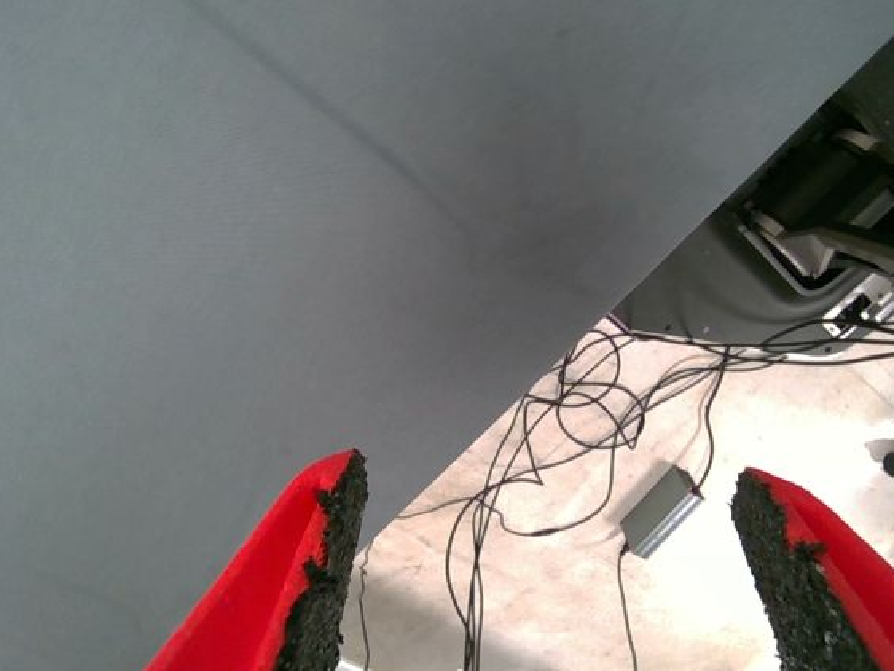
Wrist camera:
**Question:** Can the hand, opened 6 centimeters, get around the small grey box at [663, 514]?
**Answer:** no

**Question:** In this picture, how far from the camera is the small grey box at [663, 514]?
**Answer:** Looks like 142.8 centimeters.

